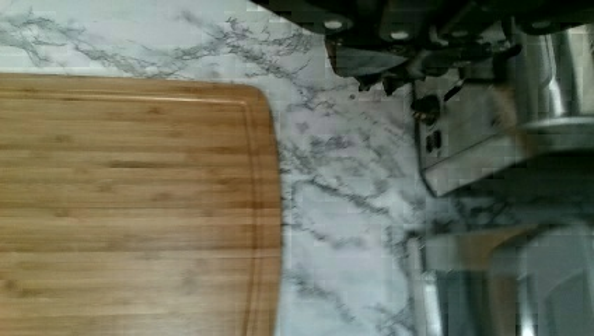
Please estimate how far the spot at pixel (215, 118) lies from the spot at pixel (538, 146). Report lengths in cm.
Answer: 27.3 centimetres.
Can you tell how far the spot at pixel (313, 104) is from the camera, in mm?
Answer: 453 millimetres.
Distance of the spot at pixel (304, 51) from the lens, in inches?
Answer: 18.3 inches.
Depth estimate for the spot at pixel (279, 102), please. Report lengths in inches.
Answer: 17.6 inches.
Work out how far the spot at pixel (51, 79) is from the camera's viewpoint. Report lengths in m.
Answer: 0.398 metres.
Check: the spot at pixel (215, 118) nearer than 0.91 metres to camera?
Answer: Yes.
